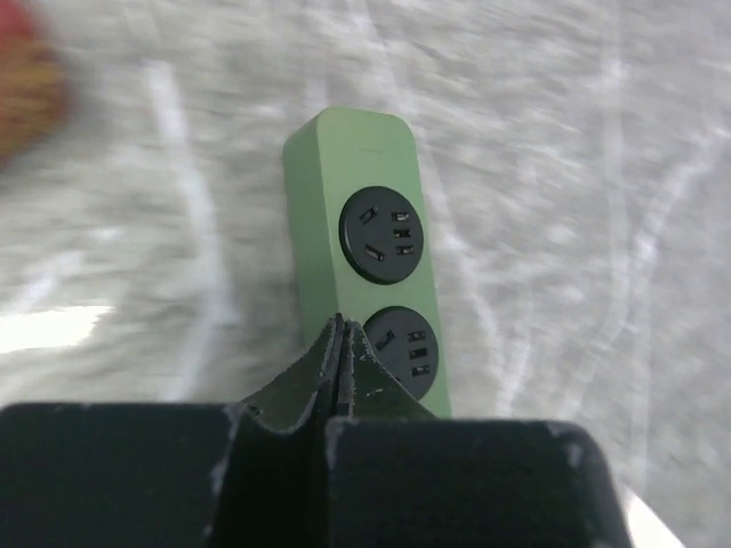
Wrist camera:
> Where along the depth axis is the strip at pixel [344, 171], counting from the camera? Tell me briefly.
Roughly 16.2 centimeters from the viewpoint.
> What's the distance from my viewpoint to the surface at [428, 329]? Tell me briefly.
16.8 centimeters from the camera.
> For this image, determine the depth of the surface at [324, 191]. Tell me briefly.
15.7 centimeters, roughly.
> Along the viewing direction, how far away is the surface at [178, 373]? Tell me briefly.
Close to 15.9 centimeters.
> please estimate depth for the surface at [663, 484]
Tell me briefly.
That's 26.7 centimeters.
